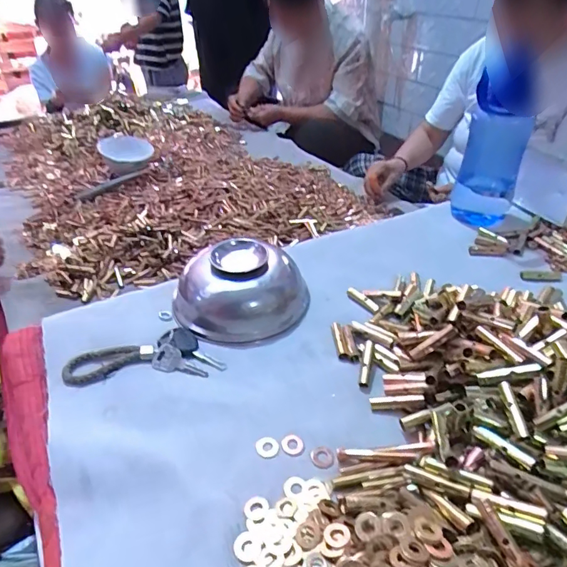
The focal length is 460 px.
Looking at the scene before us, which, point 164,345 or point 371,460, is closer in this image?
point 371,460

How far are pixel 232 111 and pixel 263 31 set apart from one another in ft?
2.716

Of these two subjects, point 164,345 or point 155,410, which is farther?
point 164,345

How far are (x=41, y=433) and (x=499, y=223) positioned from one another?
0.596 m

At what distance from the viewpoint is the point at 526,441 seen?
0.315 m

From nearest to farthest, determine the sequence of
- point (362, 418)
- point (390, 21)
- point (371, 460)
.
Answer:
1. point (371, 460)
2. point (362, 418)
3. point (390, 21)

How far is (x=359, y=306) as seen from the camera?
0.486 m

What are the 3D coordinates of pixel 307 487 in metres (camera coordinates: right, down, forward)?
(0.017, 0.143, 0.321)

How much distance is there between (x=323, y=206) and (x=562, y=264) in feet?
1.953

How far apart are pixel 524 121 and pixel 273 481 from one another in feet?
1.732

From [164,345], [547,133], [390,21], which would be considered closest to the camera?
[164,345]

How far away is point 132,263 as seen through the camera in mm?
894

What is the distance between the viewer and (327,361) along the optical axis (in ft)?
1.378

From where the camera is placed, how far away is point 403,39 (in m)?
2.392

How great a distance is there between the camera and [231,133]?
172.4cm

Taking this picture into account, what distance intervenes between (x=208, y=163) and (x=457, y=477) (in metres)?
1.120

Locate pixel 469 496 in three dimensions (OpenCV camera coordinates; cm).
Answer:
(12.1, 13.9, 29.8)

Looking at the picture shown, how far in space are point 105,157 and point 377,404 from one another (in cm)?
103.2

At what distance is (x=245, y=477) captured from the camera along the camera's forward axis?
1.081ft

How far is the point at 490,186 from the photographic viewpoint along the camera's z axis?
25.13 inches

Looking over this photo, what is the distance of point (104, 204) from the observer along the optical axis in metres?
1.072

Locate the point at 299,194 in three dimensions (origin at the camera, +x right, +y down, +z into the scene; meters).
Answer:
(0.040, -0.223, 1.145)

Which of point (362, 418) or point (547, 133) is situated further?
point (547, 133)
